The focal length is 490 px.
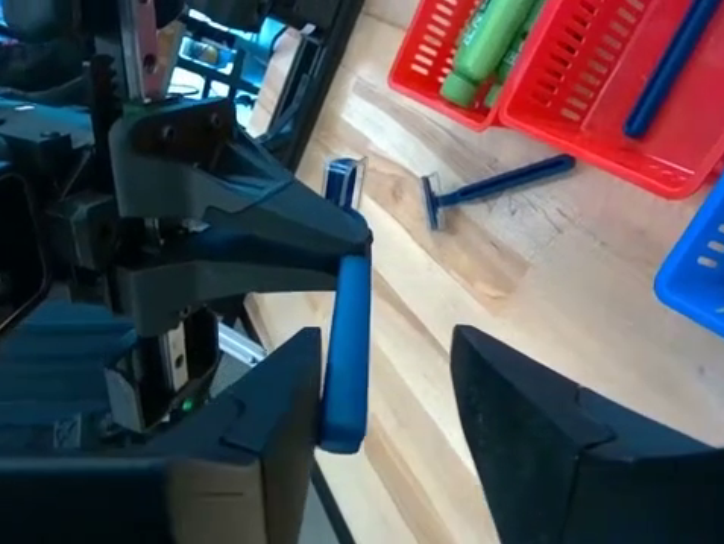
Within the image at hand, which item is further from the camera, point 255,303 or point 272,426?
point 255,303

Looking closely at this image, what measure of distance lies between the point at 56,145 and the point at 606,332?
26.3 centimetres

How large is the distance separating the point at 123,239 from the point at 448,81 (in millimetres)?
232

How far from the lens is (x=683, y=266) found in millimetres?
194

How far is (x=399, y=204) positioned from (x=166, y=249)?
27.1 centimetres

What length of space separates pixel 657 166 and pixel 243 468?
254 mm

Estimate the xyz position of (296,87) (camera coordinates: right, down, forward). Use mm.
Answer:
(-78, -218, 584)

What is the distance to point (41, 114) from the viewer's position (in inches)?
6.66

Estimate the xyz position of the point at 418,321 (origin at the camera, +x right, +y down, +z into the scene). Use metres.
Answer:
(0.043, 0.038, 0.382)

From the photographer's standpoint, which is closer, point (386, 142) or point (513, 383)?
point (513, 383)

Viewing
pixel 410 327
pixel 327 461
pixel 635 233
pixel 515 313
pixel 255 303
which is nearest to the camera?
pixel 635 233

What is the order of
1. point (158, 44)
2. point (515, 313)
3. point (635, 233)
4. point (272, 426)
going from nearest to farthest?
1. point (272, 426)
2. point (158, 44)
3. point (635, 233)
4. point (515, 313)

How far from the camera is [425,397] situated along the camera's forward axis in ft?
1.191

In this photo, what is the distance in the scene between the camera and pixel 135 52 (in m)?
0.147

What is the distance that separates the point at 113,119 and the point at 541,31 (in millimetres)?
214

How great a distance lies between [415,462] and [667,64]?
29.1 centimetres

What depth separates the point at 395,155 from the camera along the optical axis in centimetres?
43.2

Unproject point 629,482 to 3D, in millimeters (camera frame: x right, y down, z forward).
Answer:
(28, 22, 52)

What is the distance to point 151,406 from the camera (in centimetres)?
19.8

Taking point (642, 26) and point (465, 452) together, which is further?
point (465, 452)

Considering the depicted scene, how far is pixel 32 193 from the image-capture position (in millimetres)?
149

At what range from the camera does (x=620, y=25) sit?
26.8cm

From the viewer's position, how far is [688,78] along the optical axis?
24.9cm
